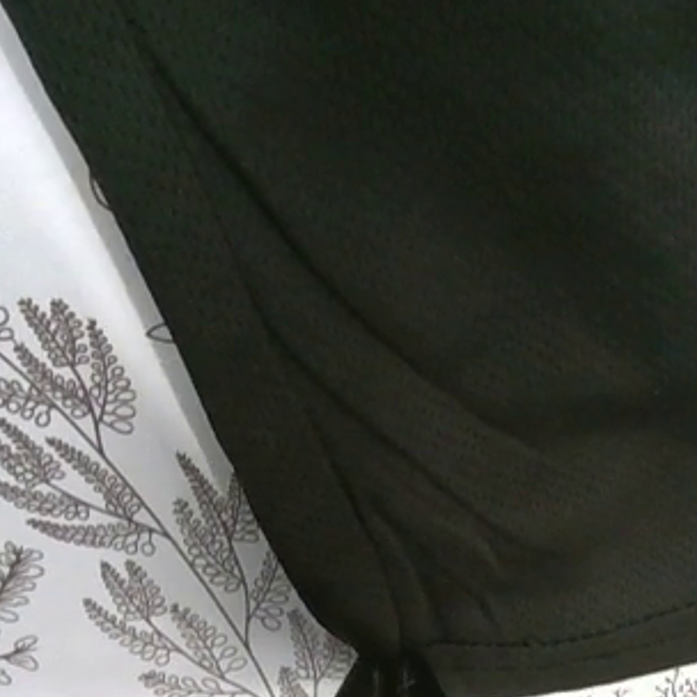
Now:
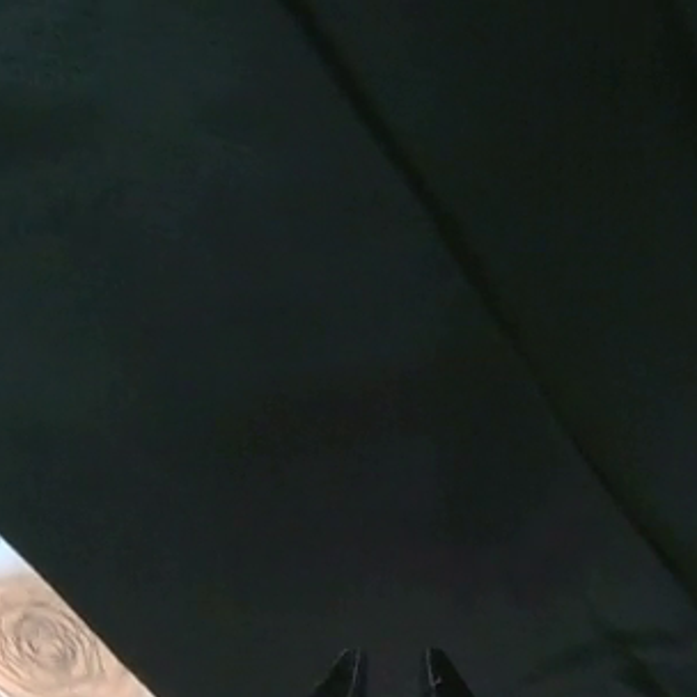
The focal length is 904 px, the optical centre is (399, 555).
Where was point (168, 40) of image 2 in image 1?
out of view
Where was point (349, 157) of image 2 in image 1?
out of view
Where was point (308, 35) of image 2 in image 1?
out of view
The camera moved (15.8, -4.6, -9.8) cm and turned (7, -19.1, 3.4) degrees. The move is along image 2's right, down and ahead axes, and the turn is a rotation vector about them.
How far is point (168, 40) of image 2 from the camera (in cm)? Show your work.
In image 1: out of view, so can't triangulate
Depth ~ 13.0 cm
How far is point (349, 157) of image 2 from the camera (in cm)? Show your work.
In image 1: out of view, so can't triangulate
Depth ~ 13.8 cm
